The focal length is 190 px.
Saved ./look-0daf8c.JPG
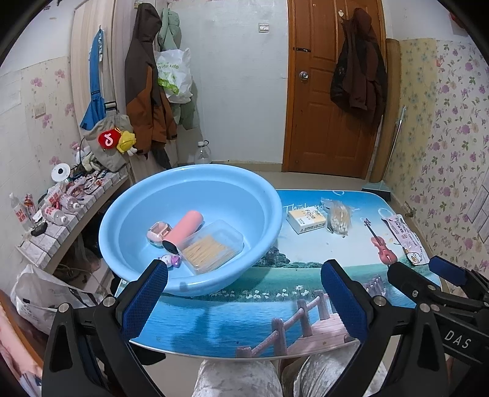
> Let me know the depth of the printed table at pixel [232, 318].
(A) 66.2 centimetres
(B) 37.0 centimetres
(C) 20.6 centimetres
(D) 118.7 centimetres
C
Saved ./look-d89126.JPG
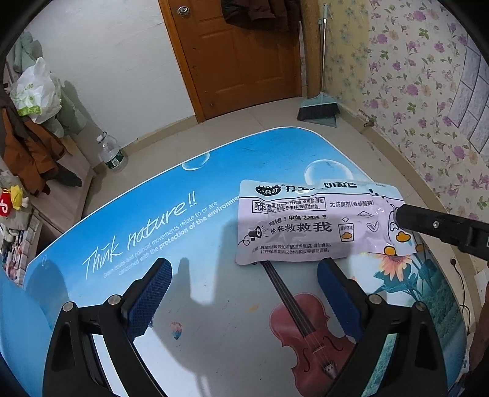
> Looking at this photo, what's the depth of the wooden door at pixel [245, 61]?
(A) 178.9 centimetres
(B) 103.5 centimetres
B
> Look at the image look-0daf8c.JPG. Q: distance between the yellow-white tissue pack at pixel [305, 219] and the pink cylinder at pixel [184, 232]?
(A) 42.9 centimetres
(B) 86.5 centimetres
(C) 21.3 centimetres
C
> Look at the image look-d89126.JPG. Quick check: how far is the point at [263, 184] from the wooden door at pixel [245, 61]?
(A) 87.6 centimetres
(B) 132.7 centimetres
B
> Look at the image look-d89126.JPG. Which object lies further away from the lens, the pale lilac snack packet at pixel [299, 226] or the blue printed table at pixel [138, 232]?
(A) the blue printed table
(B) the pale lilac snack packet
A
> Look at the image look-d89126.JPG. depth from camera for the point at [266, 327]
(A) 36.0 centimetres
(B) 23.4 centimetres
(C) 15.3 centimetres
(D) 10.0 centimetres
D
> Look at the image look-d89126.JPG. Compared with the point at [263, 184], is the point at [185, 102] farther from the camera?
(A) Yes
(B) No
A
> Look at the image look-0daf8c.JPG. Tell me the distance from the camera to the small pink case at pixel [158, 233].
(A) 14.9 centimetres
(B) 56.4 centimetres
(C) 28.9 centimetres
C
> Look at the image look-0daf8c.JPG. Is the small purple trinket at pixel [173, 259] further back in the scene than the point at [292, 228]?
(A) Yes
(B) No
B
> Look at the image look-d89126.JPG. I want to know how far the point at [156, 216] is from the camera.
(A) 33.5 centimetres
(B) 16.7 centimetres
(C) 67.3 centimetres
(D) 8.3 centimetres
B
